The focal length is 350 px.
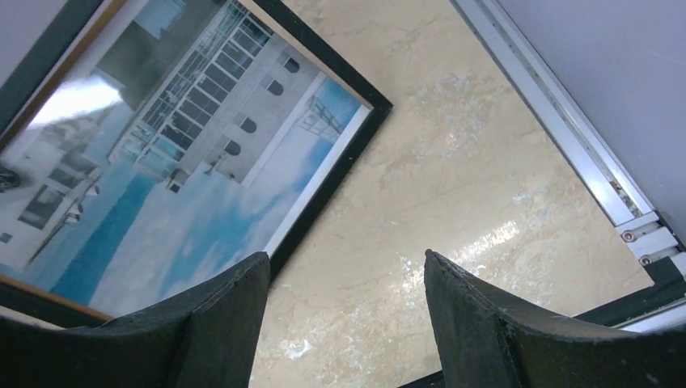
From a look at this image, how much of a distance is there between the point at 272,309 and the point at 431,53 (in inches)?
16.03

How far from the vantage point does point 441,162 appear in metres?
0.441

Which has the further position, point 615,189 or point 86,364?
point 615,189

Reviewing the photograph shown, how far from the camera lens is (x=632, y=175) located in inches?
15.89

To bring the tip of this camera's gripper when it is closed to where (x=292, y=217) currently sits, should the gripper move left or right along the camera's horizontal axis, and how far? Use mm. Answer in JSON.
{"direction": "left", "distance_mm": 74}

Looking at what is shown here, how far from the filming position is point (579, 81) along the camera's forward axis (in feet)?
1.408

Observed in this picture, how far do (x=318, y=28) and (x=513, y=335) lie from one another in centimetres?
57.8

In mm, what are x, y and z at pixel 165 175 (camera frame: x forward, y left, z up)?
(408, 215, 27)

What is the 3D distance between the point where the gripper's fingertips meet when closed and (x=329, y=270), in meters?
0.309

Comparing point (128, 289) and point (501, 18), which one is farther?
point (501, 18)

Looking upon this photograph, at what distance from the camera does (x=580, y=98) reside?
444 millimetres

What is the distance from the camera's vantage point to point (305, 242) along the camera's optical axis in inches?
18.49

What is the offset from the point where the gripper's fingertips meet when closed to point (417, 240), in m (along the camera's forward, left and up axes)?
(0.278, -0.084, -0.024)

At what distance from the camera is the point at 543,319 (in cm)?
7.5

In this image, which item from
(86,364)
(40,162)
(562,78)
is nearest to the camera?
(86,364)

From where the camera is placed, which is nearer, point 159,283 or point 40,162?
point 40,162

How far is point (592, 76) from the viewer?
40.4cm

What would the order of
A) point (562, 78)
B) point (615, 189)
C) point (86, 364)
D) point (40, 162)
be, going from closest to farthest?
point (86, 364) → point (40, 162) → point (615, 189) → point (562, 78)

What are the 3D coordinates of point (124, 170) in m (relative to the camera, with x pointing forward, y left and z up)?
(0.391, 0.252, 0.032)

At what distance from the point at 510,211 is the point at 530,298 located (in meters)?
0.097

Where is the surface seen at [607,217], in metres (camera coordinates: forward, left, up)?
(0.379, -0.282, -0.020)

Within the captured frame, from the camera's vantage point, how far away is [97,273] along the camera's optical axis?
392 mm

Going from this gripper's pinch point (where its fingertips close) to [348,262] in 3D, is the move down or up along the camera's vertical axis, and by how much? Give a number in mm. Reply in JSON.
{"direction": "down", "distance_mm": 54}

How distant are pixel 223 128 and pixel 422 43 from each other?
0.972 feet

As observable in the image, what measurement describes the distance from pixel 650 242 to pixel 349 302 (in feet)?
1.118

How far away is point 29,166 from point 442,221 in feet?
1.467

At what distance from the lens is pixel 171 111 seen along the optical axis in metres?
0.401
